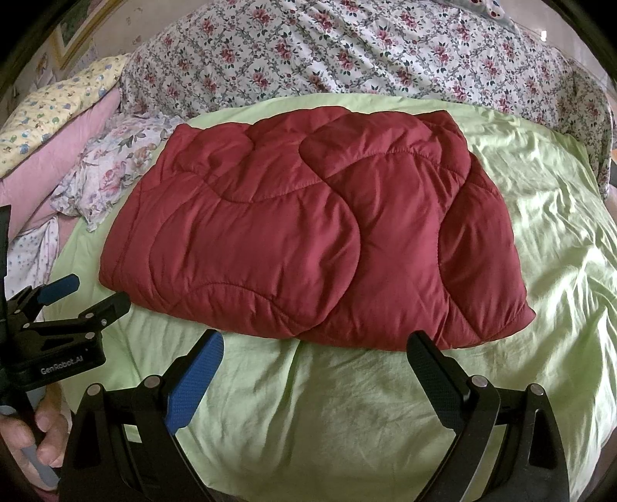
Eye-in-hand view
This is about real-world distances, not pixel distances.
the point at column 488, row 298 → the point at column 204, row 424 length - 28.1 centimeters.
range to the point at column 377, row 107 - 44.2 centimeters.
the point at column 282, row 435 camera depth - 17.4 centimeters.
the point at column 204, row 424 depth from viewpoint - 18.7 centimeters.
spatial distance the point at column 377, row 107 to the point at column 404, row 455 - 59.9 centimeters.
